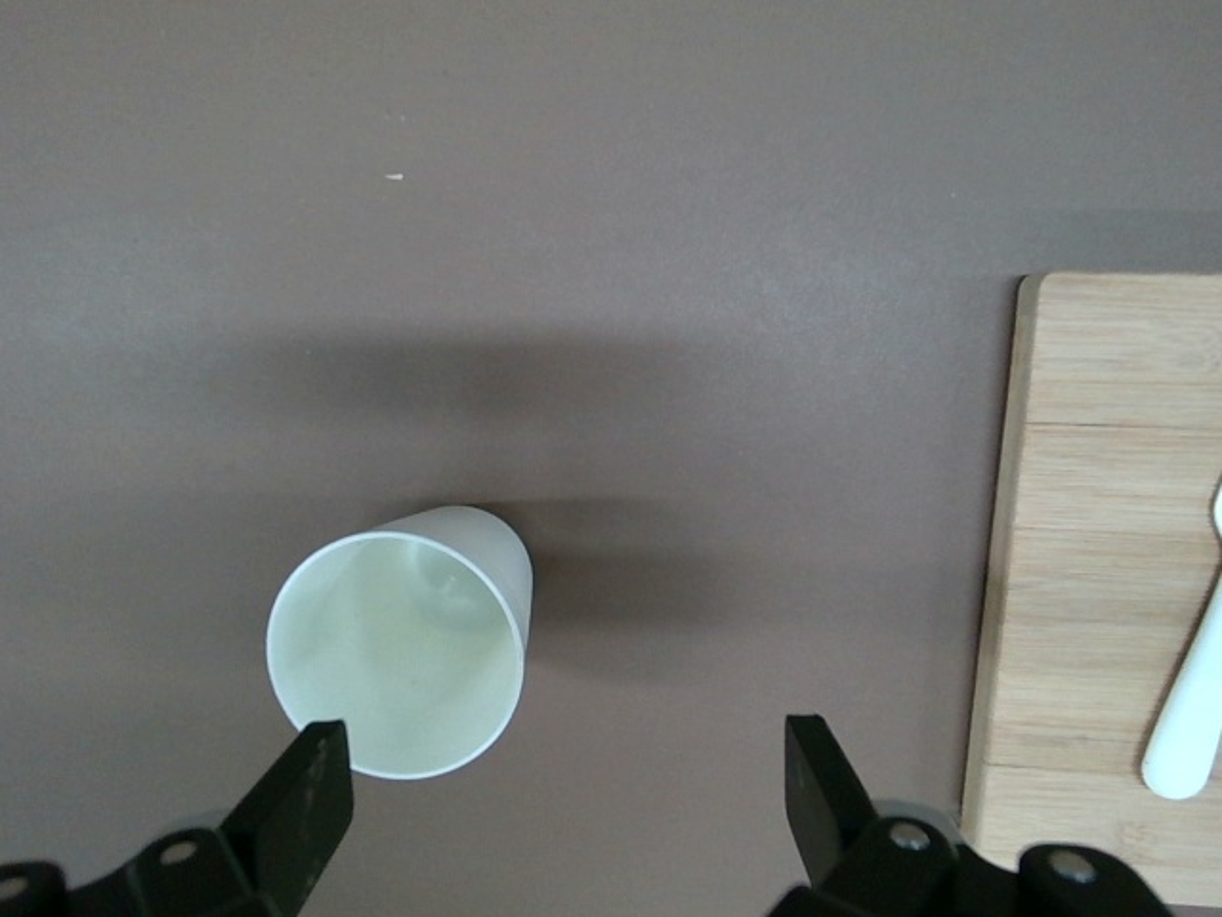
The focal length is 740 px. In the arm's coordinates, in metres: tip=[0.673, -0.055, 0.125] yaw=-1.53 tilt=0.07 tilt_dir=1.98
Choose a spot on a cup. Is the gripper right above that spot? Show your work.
Cup: at (401, 621)
Spot straight below the gripper: (605, 569)
Error right in the image ≈ -0.076 m
Error up in the image ≈ -0.016 m
Image right, in the arm's axes = (cos(yaw), sin(yaw)) = (cos(-1.53), sin(-1.53)) = (0.041, -0.999)
Image up, in the arm's axes = (-sin(yaw), cos(yaw)) = (0.999, 0.041)
Move = error right · image right + error up · image up = -0.076 · (0.041, -0.999) + (-0.016) · (0.999, 0.041) = (-0.019, 0.075) m
Goal = tip + move = (0.673, -0.055) + (-0.019, 0.075) = (0.654, 0.020) m
Distance to move = √((-0.019)² + 0.075²) = 0.077 m
Lined up (within 0.02 m)? 0.077 ≥ 0.02, so no
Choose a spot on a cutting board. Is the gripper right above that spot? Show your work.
Cutting board: at (1104, 553)
Spot straight below the gripper: (605, 569)
Error right in the image ≈ 0.181 m
Error up in the image ≈ 0.010 m
Image right, in the arm's axes = (cos(yaw), sin(yaw)) = (cos(-1.53), sin(-1.53)) = (0.041, -0.999)
Image up, in the arm's axes = (-sin(yaw), cos(yaw)) = (0.999, 0.041)
Move = error right · image right + error up · image up = 0.181 · (0.041, -0.999) + 0.010 · (0.999, 0.041) = (0.017, -0.180) m
Goal = tip + move = (0.673, -0.055) + (0.017, -0.180) = (0.690, -0.235) m
Distance to move = √(0.017² + (-0.180)²) = 0.181 m
Lined up (within 0.02 m)? 0.181 ≥ 0.02, so no
